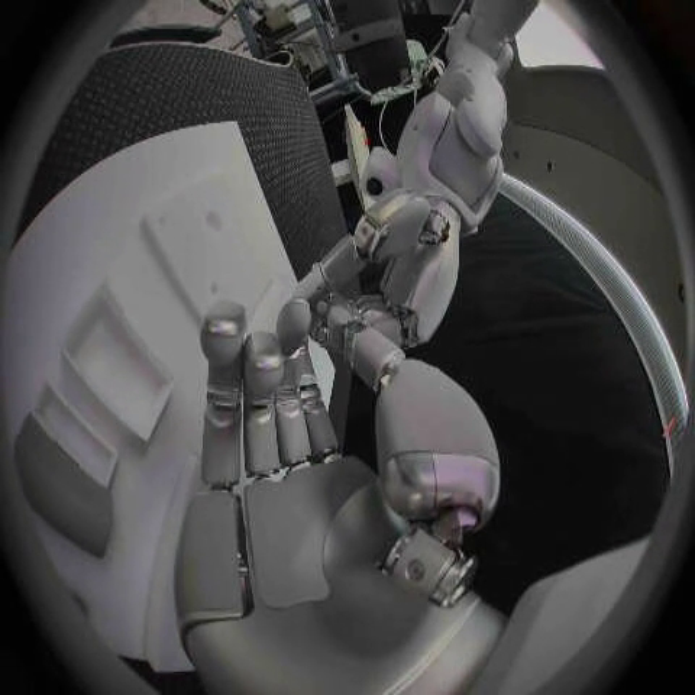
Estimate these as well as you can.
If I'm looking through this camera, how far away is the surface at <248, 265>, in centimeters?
18.4 centimetres
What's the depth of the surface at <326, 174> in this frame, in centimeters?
44.0 centimetres
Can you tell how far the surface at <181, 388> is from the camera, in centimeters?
11.3 centimetres
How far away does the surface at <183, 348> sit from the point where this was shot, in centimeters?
11.7 centimetres
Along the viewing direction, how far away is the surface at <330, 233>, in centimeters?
44.7 centimetres
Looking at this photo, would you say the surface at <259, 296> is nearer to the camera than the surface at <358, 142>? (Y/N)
Y
